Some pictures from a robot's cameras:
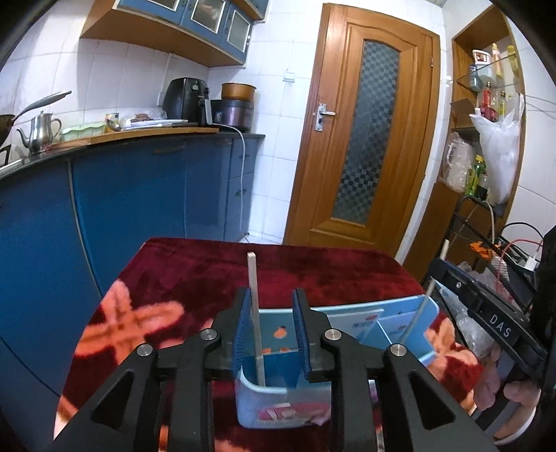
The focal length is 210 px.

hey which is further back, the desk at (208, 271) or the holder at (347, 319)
Of the desk at (208, 271) and the holder at (347, 319), the one farther from the camera is the desk.
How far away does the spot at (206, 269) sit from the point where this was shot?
In camera coordinates, the spot at (206, 269) has a depth of 336mm.
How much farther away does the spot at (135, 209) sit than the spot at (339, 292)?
Depth-wise, the spot at (135, 209) exceeds the spot at (339, 292) by 239mm.
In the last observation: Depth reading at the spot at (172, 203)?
The z-distance from the camera to the spot at (172, 203) is 760mm.
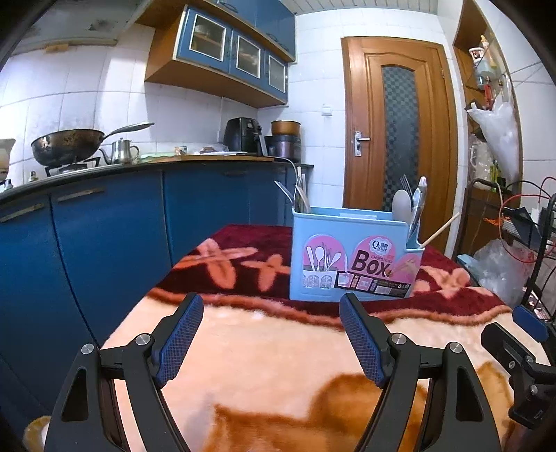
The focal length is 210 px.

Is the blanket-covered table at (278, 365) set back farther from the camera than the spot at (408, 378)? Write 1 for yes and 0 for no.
1
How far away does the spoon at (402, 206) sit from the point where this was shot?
The depth at the spoon at (402, 206) is 231mm.
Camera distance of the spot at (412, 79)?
The range from the camera to the spot at (412, 79) is 970mm.
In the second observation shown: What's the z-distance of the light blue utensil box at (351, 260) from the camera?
The light blue utensil box at (351, 260) sits 248mm from the camera.
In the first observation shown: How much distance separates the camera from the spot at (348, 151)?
The distance between the lens and the spot at (348, 151) is 1204mm.
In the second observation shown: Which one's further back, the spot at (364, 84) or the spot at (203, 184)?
Of the spot at (364, 84) and the spot at (203, 184), the one with the larger depth is the spot at (364, 84).
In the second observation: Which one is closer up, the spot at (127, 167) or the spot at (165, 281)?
The nearer to the camera, of the spot at (127, 167) and the spot at (165, 281), is the spot at (165, 281).
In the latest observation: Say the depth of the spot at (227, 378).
The estimated depth of the spot at (227, 378) from the camera is 151mm.
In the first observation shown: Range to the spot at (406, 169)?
The spot at (406, 169) is at a depth of 1156mm.
